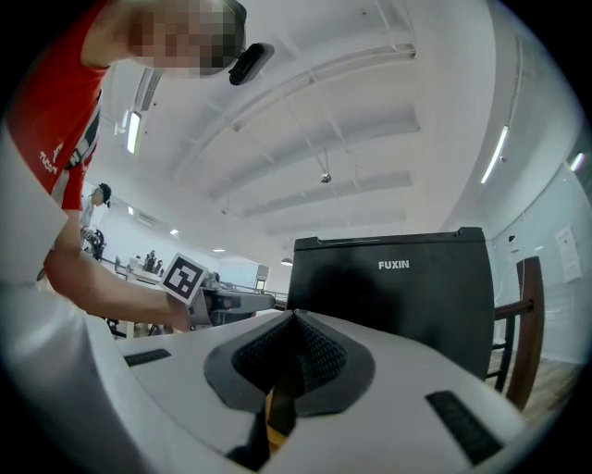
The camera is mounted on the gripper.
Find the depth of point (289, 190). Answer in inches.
153.8

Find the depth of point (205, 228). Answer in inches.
188.3

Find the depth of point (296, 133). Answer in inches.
92.4

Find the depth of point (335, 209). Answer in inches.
170.6

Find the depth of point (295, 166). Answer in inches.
120.2

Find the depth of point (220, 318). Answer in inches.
8.7

